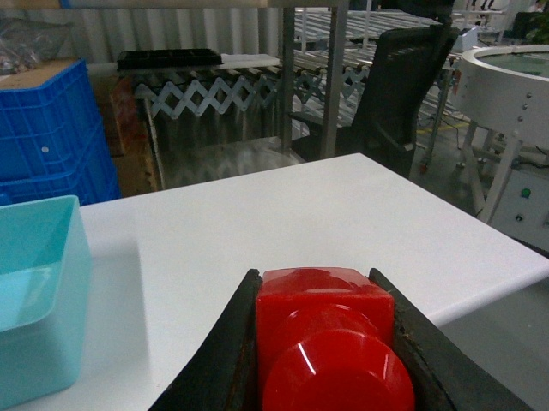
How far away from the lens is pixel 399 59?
1.195 meters

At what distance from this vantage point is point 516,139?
4.650ft

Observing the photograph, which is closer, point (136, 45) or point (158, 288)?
point (158, 288)

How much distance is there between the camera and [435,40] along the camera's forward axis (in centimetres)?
123.5

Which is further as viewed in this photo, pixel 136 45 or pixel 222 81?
pixel 136 45

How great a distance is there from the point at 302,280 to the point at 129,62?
1803mm

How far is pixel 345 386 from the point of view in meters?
0.062

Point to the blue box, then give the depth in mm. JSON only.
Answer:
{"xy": [34, 292], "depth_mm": 452}

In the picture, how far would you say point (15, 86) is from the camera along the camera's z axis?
655mm

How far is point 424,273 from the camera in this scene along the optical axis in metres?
0.508

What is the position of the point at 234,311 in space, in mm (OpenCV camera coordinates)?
(-10, 22, 78)

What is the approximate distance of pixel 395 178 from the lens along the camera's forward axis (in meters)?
0.776

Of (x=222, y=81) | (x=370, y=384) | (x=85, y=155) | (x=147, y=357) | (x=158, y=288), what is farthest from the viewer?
(x=222, y=81)

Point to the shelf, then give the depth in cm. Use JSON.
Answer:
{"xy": [334, 77], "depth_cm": 111.0}

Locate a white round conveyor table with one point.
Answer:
[506, 86]

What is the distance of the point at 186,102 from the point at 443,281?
141.8 centimetres

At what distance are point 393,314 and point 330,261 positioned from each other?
45.3cm

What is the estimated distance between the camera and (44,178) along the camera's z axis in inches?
25.52

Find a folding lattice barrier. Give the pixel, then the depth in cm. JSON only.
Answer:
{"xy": [215, 95], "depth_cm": 166.1}

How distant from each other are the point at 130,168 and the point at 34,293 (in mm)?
743

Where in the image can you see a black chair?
(403, 86)

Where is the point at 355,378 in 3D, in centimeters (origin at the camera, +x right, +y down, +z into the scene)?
(1.4, 3.0, 6.2)
